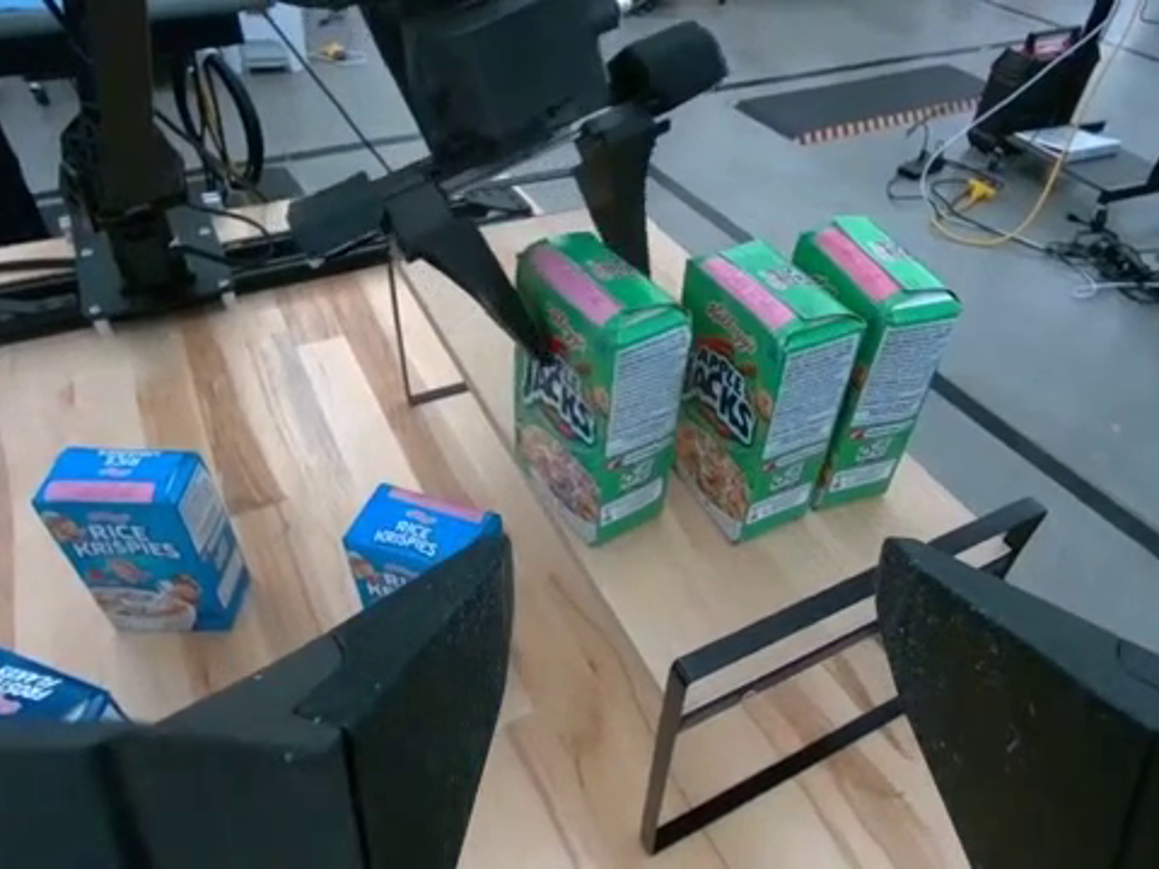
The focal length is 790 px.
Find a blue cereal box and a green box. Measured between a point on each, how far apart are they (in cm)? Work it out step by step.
Blue cereal box: at (126, 503), depth ≈ 40.7 cm
Green box: at (851, 254), depth ≈ 34.7 cm
Gap across the image ≈ 38.0 cm
Depth gap = 40.7 - 34.7 = 6.0 cm
Distance = sqrt(gap across the image^2 + depth gap^2) = sqrt(38.0^2 + 6.0^2) = 38.5 cm
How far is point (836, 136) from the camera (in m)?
3.31
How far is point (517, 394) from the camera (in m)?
0.39
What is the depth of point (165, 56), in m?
0.98
